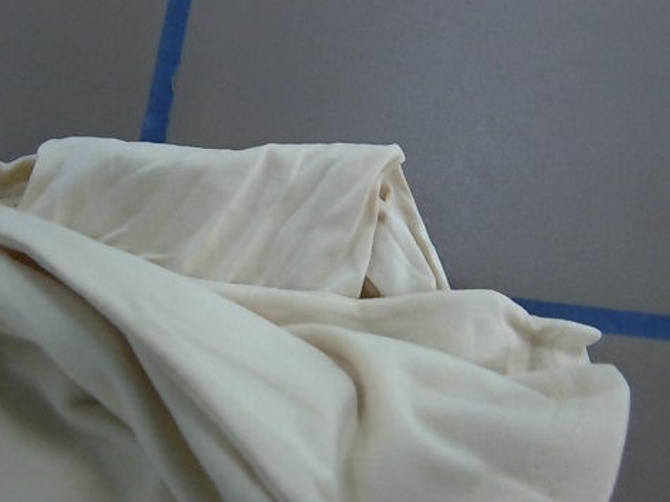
In camera coordinates, the surface at (146, 159) has a depth of 235 mm.
In camera coordinates, the surface at (179, 136) has a depth of 260 mm.
In camera coordinates, the surface at (436, 424) has a depth of 207 mm.
In camera coordinates, the surface at (165, 73) has a depth of 272 mm.
In camera coordinates, the surface at (524, 231) has a depth of 263 mm.
